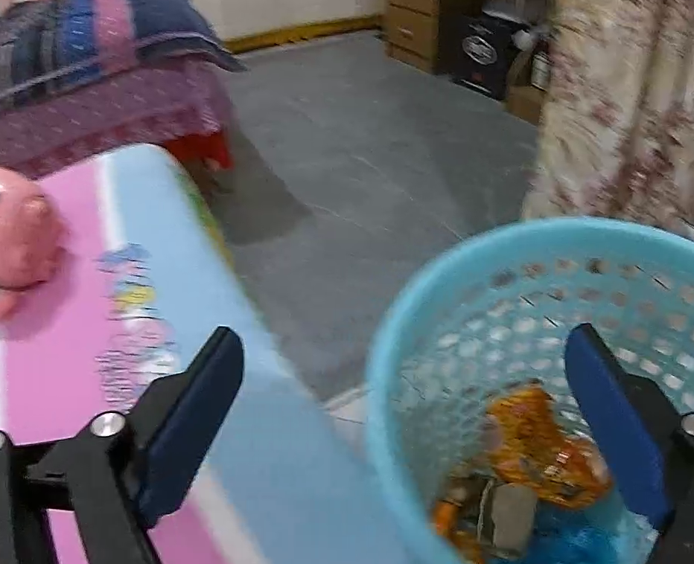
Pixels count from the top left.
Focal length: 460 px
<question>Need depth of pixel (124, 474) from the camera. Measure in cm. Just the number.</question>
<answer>7</answer>
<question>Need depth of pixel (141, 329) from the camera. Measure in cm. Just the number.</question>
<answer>23</answer>
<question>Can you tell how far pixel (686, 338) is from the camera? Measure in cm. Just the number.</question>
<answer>25</answer>
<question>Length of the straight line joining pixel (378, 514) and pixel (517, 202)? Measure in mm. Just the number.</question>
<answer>1102</answer>
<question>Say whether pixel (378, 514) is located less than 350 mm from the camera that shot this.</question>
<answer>Yes</answer>
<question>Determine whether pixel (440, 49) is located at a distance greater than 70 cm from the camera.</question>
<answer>Yes</answer>
